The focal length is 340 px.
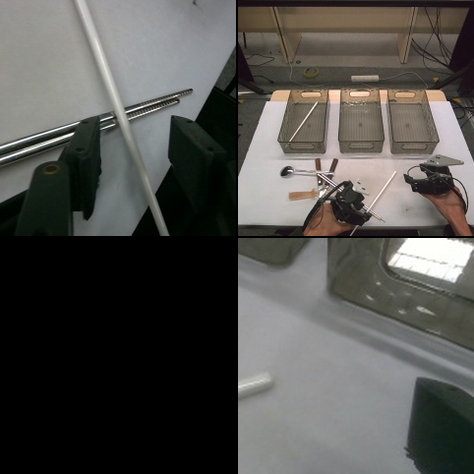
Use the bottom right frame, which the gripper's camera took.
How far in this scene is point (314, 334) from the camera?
0.638 feet

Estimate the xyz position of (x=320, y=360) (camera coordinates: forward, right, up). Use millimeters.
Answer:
(185, -20, -2)

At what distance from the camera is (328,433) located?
16.1cm

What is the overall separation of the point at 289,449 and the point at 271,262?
0.129 m

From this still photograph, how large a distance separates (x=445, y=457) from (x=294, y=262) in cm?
17.7

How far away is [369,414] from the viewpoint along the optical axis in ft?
0.558

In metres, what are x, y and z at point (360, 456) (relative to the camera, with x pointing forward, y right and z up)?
(0.157, 0.002, -0.046)

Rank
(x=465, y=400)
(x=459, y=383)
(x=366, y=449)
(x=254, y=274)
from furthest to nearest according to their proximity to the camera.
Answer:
(x=254, y=274) → (x=459, y=383) → (x=366, y=449) → (x=465, y=400)

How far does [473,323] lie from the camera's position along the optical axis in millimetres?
182

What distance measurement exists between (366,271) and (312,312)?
4.1 centimetres

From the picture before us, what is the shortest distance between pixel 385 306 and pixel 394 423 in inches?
2.65

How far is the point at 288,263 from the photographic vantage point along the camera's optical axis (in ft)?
0.736

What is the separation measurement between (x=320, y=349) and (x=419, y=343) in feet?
0.178

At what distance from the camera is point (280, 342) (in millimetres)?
189

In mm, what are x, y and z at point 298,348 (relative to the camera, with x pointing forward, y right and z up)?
(188, -32, 4)

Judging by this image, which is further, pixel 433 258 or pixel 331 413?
pixel 433 258

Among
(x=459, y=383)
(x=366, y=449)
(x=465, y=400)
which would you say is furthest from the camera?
(x=459, y=383)

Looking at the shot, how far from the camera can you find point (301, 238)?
0.745 feet

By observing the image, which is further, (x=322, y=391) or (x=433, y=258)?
(x=433, y=258)

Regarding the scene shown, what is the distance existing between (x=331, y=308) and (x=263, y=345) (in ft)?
0.158

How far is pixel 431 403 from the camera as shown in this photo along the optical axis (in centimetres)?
9.3

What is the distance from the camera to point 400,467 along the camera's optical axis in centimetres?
15.7
